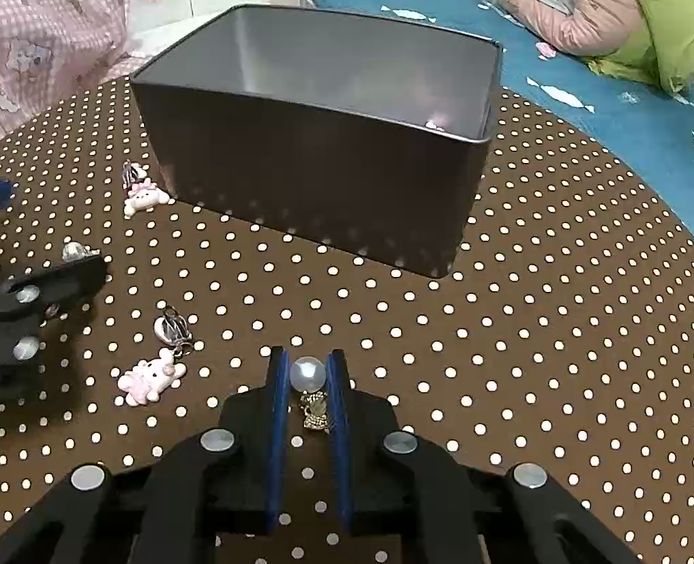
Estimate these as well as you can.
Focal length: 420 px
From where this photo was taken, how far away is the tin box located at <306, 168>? About 149 millimeters
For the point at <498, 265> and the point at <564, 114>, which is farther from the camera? The point at <564, 114>
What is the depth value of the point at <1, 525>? About 99 millimeters
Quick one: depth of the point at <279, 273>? About 172 millimeters
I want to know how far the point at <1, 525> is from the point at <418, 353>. About 178 millimeters
